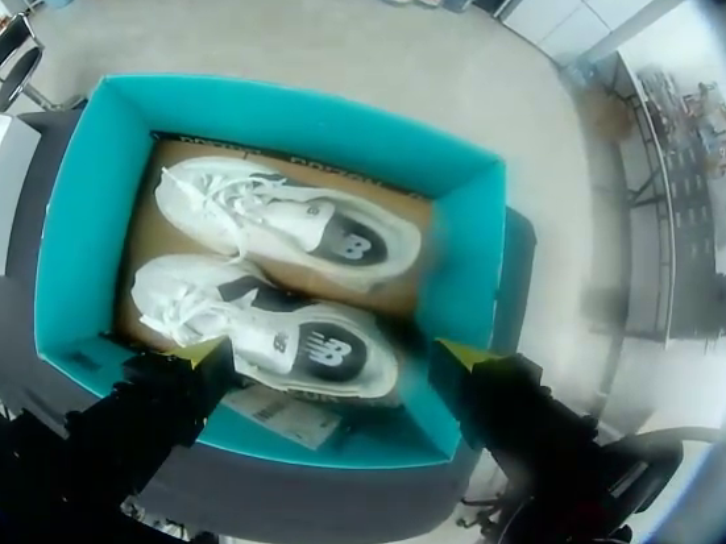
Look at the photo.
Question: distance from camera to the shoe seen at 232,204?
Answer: 235 millimetres

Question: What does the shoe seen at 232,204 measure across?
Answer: 72 millimetres

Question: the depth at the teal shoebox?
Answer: 240 millimetres

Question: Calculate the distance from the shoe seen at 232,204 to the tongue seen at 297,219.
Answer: 61 millimetres

